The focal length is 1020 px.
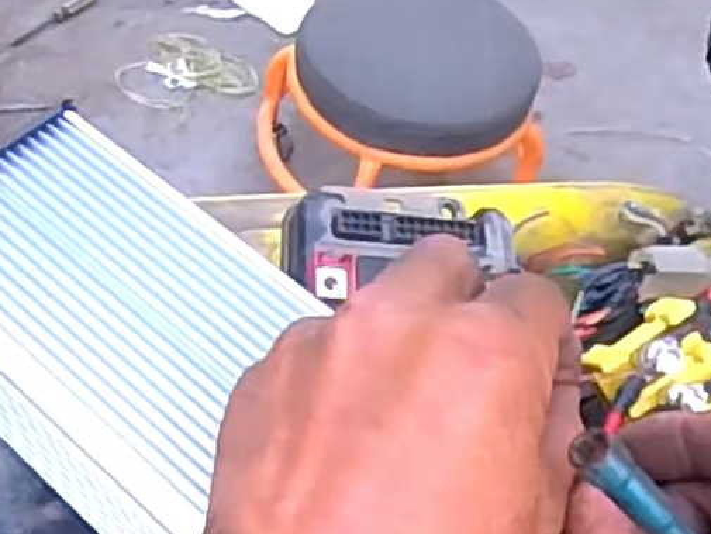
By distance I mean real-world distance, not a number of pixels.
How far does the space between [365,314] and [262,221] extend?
213 millimetres

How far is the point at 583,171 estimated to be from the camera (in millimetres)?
1356

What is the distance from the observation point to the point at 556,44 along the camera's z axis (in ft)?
5.07

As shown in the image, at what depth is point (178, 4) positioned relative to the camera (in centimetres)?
146.0

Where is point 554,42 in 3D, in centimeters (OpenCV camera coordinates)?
(28.8, -33.1, 154.6)

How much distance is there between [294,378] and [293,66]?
0.94 m

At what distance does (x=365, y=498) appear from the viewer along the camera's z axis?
22.1cm

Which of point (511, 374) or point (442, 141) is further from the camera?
point (442, 141)

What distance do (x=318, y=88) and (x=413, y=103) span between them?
3.96 inches

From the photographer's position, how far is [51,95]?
4.269 feet

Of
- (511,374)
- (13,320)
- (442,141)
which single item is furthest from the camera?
(442,141)

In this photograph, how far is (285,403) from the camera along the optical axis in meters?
0.24

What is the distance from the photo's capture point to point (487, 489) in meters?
0.22

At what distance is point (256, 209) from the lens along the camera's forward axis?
1.490 ft

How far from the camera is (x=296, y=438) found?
0.24 metres

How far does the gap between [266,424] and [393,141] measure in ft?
2.76

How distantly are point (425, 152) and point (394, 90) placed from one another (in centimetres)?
7.3

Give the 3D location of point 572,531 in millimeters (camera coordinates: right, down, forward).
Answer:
(55, 69, 279)

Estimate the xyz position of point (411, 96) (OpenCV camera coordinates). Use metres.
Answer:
(0.057, -0.178, 1.077)

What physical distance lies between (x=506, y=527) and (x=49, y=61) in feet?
4.06

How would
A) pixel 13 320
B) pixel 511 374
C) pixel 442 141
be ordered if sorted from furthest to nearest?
pixel 442 141
pixel 13 320
pixel 511 374
